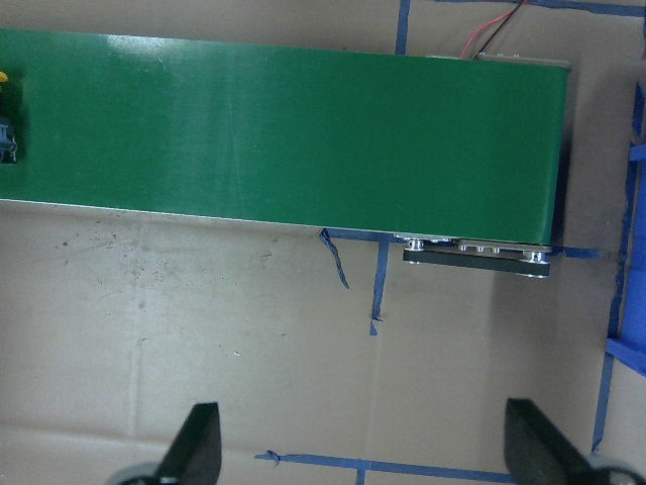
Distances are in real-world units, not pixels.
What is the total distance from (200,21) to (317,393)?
1.287 ft

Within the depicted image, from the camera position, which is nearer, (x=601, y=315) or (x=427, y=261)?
(x=427, y=261)

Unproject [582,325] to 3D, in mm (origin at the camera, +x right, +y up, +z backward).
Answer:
(257, -83, -467)

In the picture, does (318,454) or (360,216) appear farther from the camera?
(318,454)

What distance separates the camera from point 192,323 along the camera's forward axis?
48.5 cm

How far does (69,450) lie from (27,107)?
35.2 cm

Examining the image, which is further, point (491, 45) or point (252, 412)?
point (252, 412)

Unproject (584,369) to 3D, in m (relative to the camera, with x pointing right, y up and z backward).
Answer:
(0.261, -0.127, -0.470)

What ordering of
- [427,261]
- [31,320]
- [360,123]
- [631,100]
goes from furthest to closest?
[31,320], [631,100], [427,261], [360,123]

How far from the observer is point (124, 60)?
0.402 m

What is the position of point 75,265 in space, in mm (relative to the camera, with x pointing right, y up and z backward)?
(-259, -24, -486)

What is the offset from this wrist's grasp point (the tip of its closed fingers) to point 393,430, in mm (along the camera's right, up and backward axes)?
(58, -136, -322)

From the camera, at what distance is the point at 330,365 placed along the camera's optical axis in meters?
0.481

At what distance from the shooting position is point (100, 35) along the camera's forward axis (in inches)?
15.84

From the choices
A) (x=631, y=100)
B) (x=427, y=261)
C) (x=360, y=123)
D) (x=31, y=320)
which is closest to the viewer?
(x=360, y=123)

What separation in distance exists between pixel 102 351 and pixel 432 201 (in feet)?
1.207

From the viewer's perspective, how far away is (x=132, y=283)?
0.485 m

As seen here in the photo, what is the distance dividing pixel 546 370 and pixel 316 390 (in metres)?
0.233

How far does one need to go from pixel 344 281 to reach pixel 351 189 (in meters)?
0.113

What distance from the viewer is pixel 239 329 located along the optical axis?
483 millimetres

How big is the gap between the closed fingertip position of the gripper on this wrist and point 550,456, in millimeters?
63

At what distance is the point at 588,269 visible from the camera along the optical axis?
0.463 m

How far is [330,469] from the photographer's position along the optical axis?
1.600 feet

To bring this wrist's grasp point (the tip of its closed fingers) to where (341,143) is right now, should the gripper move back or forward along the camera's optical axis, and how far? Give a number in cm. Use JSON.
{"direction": "forward", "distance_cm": 23.7}

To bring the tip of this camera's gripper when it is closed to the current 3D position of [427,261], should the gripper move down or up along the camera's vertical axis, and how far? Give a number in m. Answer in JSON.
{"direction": "up", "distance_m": 0.041}

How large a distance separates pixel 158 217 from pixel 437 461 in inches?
14.92

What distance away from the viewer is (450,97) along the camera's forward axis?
391 mm
